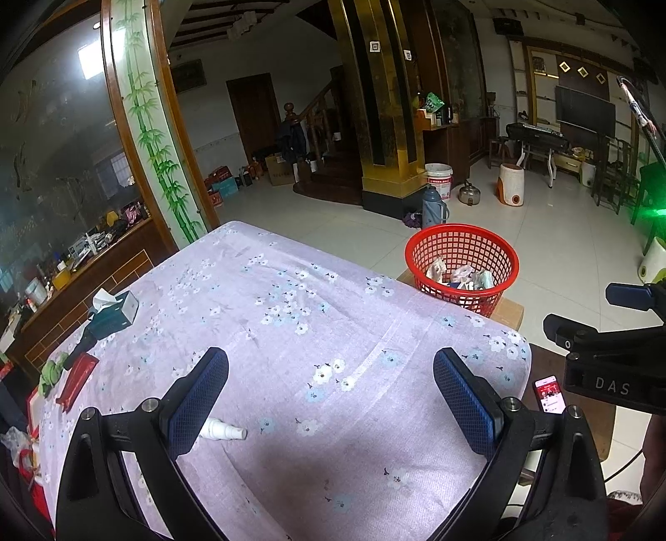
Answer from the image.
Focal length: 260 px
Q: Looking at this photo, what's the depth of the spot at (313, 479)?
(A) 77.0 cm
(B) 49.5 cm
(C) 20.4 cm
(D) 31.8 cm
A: C
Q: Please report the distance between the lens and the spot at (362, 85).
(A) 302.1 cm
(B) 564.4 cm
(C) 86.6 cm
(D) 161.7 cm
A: D
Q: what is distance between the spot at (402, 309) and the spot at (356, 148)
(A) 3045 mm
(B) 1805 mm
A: A
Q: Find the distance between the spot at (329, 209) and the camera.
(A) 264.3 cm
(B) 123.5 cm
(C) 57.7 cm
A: A
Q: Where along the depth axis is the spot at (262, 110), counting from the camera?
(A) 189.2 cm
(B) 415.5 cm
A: B
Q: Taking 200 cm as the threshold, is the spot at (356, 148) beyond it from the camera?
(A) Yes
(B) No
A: A
